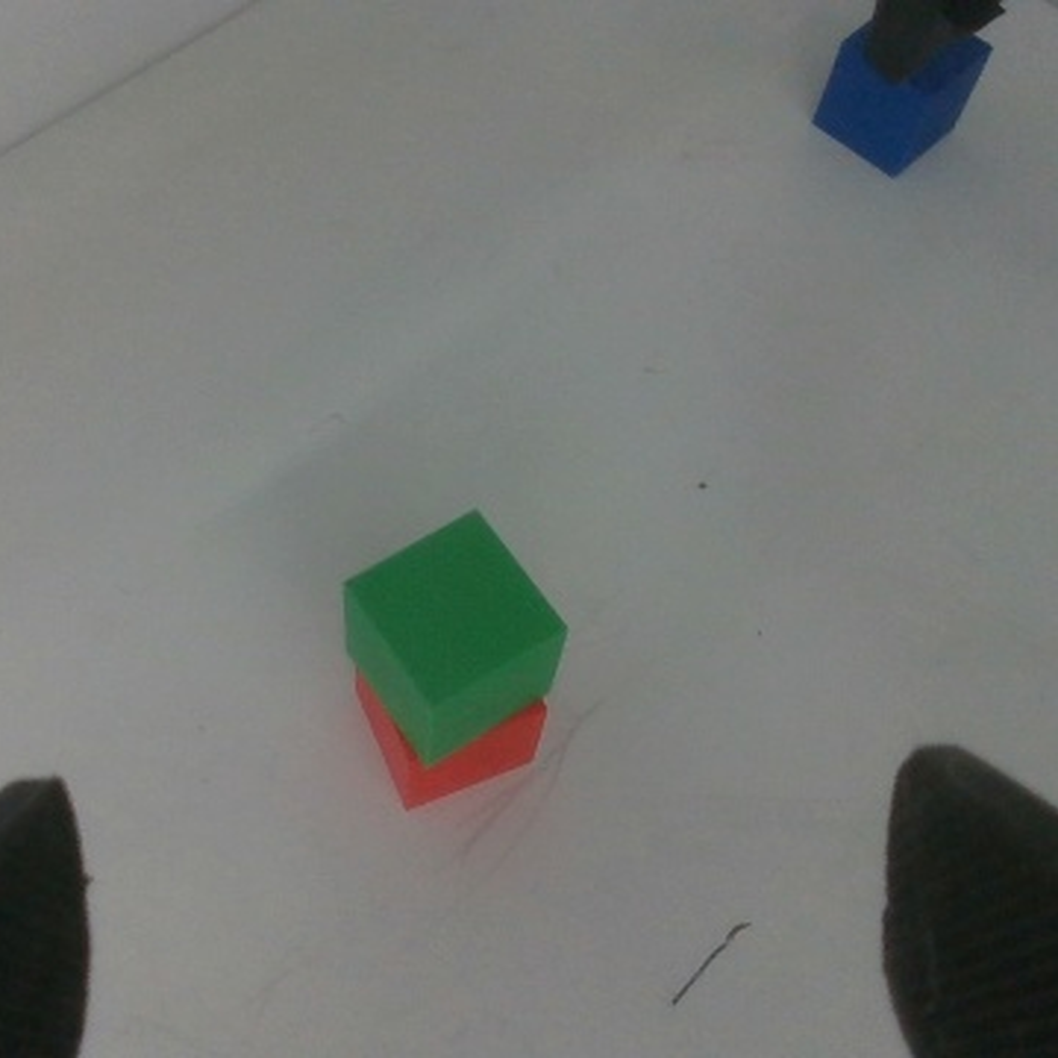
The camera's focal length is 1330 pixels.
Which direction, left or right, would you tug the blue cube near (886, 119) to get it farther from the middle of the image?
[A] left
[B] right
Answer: B
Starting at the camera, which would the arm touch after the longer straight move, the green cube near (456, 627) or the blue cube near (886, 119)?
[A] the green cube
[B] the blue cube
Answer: B
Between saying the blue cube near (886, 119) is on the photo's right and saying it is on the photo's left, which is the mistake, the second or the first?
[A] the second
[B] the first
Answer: A
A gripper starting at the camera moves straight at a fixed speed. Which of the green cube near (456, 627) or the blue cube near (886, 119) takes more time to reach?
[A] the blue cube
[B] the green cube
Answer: A
